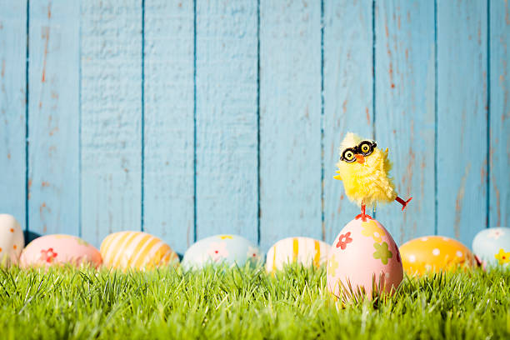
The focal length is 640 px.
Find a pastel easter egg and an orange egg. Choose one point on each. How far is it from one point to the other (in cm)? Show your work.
Pastel easter egg: pixel (59, 252), depth ≈ 49.2 cm
Orange egg: pixel (434, 255), depth ≈ 47.8 cm
Difference in the image plane ≈ 28.6 cm
Depth difference = 49.2 − 47.8 = 1.4 cm
Total distance = √(difference in the image plane² + depth difference²) = √(28.6² + 1.4²) = 28.6 cm
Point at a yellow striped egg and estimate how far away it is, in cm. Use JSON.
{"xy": [136, 251], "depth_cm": 49.7}
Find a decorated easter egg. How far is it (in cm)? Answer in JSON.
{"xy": [363, 261], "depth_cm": 35.6}
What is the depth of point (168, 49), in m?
0.545
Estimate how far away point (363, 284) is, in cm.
35.6
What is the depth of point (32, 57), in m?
0.549
